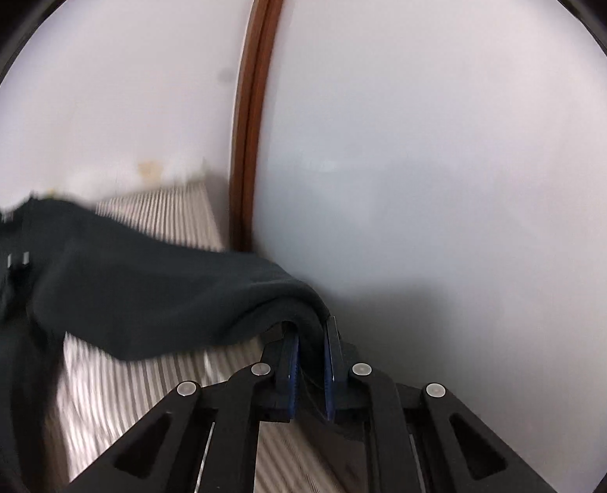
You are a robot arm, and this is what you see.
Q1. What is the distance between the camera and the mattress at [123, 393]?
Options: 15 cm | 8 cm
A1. 15 cm

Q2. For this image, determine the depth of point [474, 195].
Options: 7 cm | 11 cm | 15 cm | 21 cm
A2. 15 cm

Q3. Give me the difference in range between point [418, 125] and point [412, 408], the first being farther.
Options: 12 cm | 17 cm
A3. 12 cm

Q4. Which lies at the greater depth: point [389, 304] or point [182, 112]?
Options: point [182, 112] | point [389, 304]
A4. point [182, 112]

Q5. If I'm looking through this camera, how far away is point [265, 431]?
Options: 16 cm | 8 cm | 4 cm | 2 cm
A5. 16 cm

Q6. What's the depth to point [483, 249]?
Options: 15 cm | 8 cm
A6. 15 cm

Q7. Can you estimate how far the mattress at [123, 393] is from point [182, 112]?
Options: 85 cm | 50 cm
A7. 50 cm

